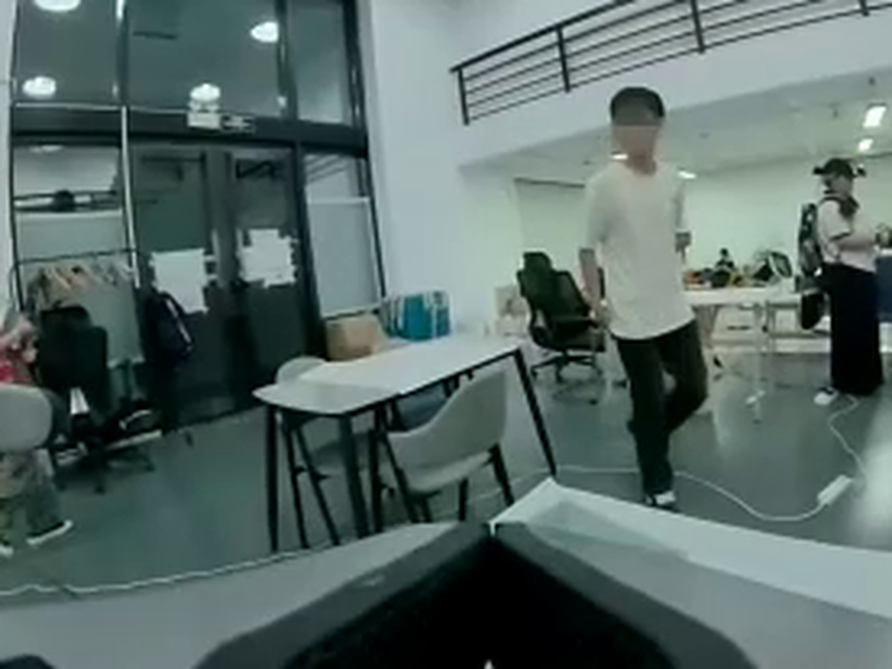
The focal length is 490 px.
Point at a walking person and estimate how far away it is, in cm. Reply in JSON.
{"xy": [641, 276], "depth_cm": 193.0}
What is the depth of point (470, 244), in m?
6.447
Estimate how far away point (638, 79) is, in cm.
474.1
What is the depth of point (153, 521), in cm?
227.0
